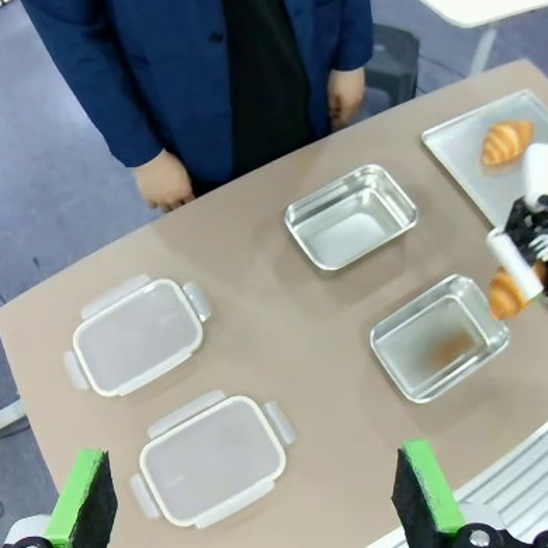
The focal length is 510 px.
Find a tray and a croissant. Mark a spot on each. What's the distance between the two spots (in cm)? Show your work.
Tray: at (357, 214), depth ≈ 80.5 cm
Croissant: at (506, 141), depth ≈ 78.7 cm
Difference across the image ≈ 31.1 cm
Depth difference = 80.5 - 78.7 = 1.8 cm
Total distance = √(difference across the image² + depth difference²) = √(31.1² + 1.8²) = 31.2 cm
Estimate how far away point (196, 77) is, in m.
0.667
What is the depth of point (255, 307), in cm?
76.2
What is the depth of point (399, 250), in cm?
77.8
